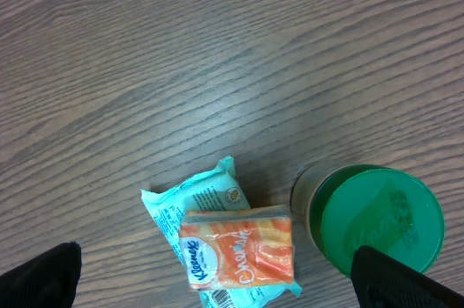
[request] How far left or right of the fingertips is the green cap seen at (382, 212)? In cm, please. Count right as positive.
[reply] 8.7
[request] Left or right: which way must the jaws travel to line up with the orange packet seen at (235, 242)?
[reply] right
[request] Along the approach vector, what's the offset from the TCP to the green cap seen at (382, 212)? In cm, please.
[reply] 5.2
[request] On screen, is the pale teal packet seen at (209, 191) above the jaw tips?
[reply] yes
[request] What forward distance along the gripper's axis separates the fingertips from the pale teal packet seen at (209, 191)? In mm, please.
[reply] 105
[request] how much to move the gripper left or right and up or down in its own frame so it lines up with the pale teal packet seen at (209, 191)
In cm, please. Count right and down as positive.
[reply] (-0.7, 3.9)
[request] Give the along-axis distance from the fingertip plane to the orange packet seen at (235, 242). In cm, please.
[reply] 6.5
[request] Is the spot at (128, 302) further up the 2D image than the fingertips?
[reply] no
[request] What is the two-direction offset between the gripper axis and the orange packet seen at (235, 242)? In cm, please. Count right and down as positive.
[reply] (1.0, 5.1)
